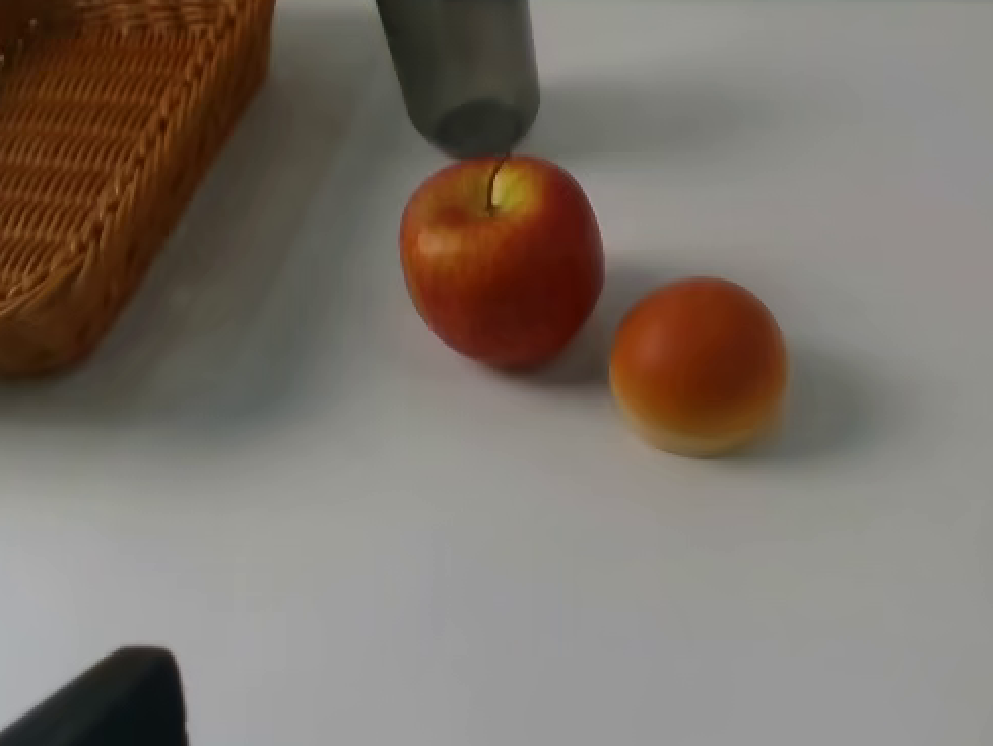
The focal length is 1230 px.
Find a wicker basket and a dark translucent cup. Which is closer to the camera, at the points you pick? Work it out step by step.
Wicker basket: at (98, 120), depth: about 61.0 cm
Dark translucent cup: at (453, 23), depth: about 53.0 cm
Compare the depths: 53.0 < 61.0
Answer: dark translucent cup
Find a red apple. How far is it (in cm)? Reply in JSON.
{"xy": [500, 259], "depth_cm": 45.3}
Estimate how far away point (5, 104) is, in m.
0.62
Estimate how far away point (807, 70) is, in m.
0.61
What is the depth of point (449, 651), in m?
0.42
